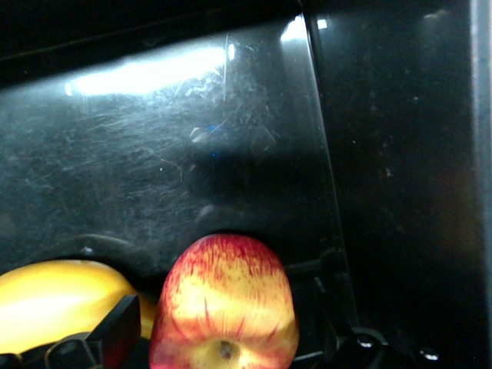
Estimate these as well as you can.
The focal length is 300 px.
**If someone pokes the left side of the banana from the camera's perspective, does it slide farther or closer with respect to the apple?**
closer

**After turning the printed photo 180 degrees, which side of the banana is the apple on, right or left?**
left

